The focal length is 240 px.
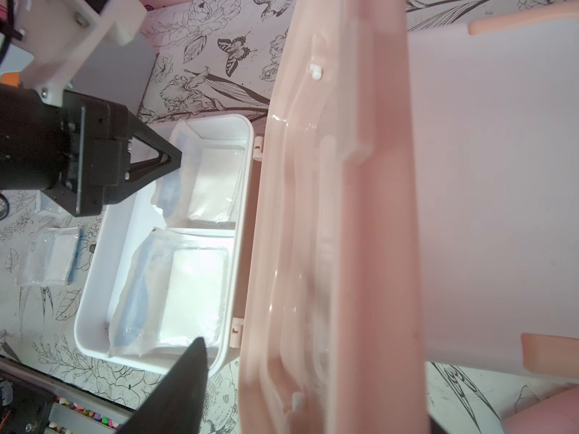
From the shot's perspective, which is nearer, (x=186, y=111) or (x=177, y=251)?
(x=177, y=251)

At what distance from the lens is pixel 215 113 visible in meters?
0.416

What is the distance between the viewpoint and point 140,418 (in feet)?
0.194

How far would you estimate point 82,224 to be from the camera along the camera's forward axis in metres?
0.424

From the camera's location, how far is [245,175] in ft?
0.725

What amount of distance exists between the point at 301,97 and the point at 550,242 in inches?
6.45

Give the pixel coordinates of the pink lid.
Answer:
[332, 225]

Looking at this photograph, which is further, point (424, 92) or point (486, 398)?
point (486, 398)

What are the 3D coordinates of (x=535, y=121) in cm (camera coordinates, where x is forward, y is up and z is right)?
(14.7, 5.1, 14.1)

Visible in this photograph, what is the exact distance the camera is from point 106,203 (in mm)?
170

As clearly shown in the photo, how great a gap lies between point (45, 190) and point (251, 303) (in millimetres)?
162

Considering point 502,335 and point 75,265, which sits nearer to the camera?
point 502,335

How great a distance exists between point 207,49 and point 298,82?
1.287ft

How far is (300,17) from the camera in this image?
5.83 inches

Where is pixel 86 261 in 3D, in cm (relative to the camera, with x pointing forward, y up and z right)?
(40.0, -7.1, -34.8)

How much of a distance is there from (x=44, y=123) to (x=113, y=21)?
7.9 centimetres

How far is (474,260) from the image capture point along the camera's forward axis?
0.138 m

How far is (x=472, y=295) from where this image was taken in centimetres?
13.5
